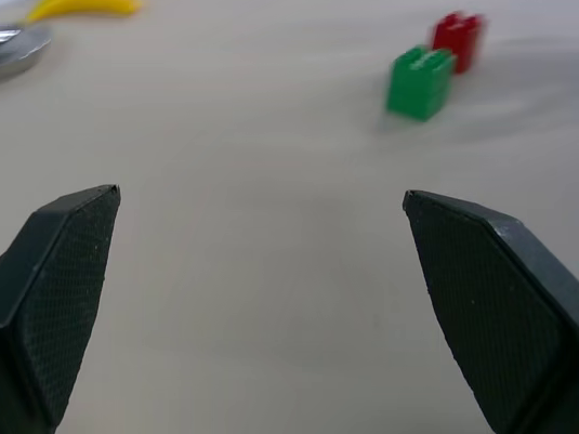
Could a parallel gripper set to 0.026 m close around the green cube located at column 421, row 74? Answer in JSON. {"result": false}
